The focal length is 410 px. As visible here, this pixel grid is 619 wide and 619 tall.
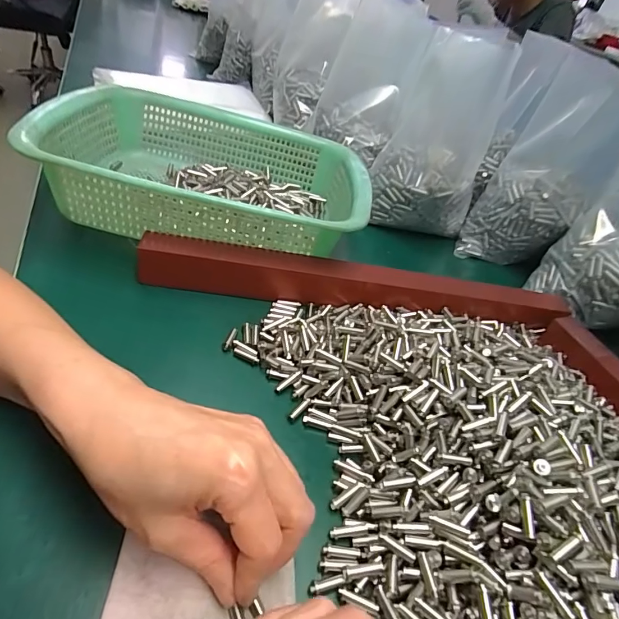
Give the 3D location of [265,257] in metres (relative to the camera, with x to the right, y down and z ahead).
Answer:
(-0.038, -0.045, 0.355)

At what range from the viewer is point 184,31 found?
122.1 centimetres

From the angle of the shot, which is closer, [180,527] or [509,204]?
[180,527]

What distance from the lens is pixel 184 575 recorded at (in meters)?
0.206

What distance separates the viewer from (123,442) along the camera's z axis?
6.97 inches

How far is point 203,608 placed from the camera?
19.9 centimetres

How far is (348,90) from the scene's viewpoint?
0.604 m

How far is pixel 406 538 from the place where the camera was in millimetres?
224

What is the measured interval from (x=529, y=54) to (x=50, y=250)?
585 millimetres

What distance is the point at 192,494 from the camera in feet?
0.562

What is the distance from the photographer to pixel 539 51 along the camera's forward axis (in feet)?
1.605

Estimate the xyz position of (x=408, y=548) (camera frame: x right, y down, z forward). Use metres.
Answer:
(0.053, 0.126, 0.222)

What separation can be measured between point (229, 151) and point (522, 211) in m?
0.354

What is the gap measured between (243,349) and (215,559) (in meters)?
0.150

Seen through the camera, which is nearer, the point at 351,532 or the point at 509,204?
the point at 351,532

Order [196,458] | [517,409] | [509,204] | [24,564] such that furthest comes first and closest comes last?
[509,204] → [517,409] → [24,564] → [196,458]

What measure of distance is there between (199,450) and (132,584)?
8.2cm

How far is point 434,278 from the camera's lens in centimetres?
38.0

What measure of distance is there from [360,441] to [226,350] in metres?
0.120

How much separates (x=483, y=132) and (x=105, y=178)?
41.9cm

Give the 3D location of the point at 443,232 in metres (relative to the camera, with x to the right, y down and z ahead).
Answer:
(0.171, -0.099, 0.517)

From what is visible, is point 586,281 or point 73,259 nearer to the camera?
point 73,259

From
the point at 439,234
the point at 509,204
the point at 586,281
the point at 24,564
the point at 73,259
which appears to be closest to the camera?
the point at 24,564
